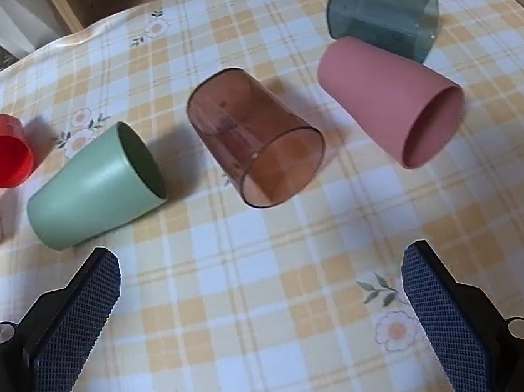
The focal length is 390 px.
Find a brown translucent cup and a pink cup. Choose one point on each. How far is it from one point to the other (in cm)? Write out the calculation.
Brown translucent cup: at (268, 150), depth ~ 25.8 cm
Pink cup: at (400, 103), depth ~ 23.9 cm
Offset in the image plane ~ 9.1 cm
Depth offset = 25.8 - 23.9 = 1.9 cm
Total distance = sqrt(offset in the image plane**2 + depth offset**2) = sqrt(9.1**2 + 1.9**2) = 9.3 cm
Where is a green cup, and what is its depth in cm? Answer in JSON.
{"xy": [112, 182], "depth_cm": 25.6}
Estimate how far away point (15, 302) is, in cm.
27.9
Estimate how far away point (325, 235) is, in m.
0.265
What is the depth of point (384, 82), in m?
0.252
